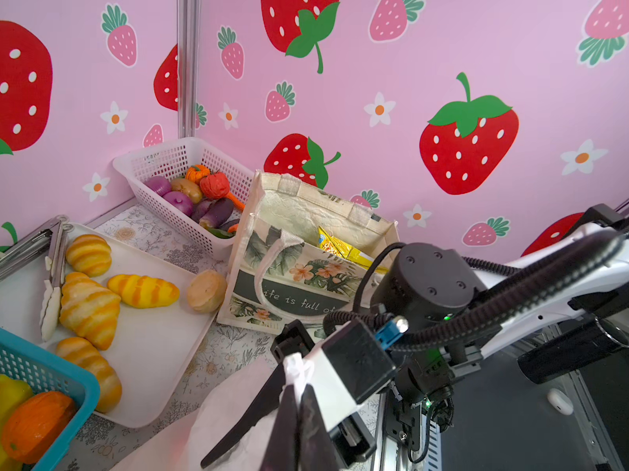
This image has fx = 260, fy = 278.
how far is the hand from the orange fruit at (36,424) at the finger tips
0.389 meters.
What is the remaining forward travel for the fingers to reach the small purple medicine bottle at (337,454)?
Not in the image.
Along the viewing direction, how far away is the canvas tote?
0.448 meters.
